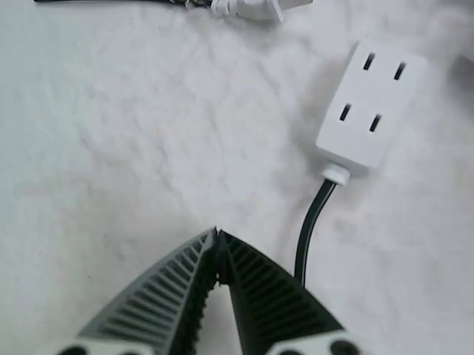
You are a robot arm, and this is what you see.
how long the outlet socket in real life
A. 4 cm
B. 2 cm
A
